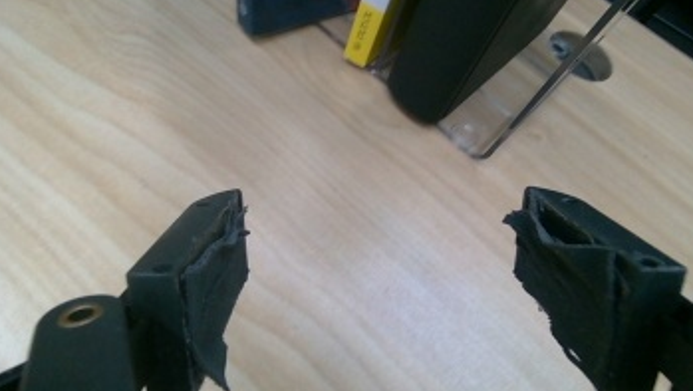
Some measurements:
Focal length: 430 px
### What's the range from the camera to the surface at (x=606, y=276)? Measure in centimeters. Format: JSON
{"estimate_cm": 7.1}

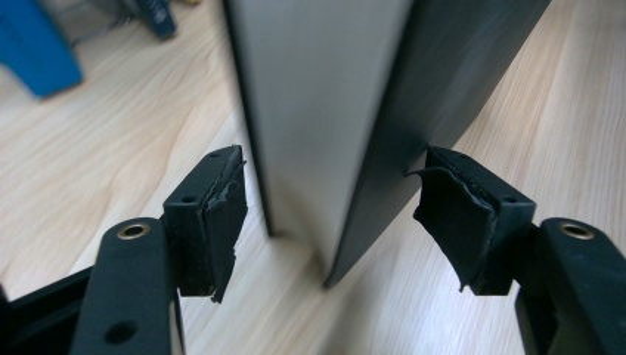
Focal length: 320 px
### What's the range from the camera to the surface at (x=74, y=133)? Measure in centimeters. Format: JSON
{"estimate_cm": 17.2}

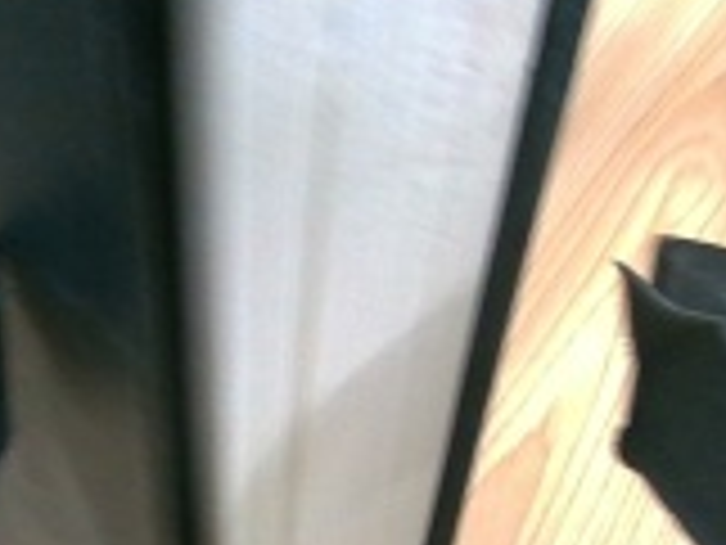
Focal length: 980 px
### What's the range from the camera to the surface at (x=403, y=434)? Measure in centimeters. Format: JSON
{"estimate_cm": 13.0}

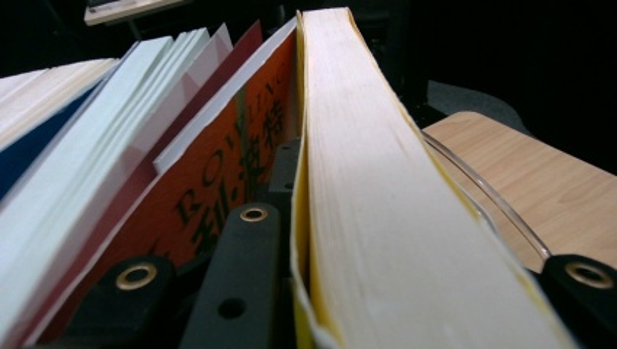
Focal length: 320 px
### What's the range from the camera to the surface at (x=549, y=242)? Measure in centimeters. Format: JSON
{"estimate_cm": 30.1}

